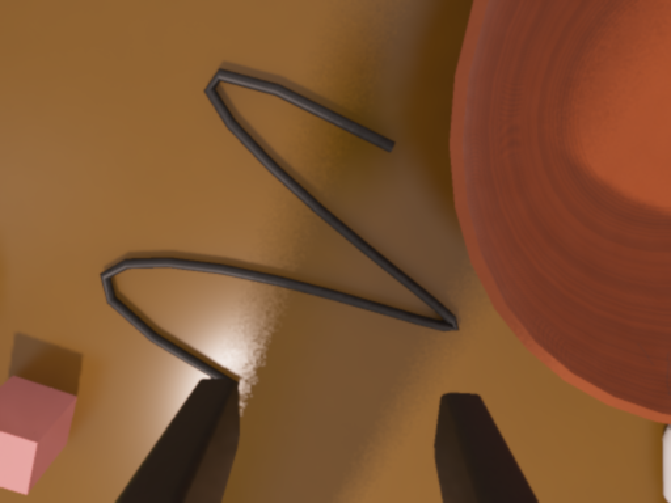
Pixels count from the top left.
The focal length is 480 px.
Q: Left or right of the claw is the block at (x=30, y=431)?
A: Left
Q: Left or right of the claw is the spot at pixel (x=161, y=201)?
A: Left
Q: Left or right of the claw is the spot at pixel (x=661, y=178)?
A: Right
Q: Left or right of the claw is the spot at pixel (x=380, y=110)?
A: Right
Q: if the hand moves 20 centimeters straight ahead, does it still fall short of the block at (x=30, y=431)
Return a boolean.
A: False
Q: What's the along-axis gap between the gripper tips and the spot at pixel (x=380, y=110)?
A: 4.2 inches
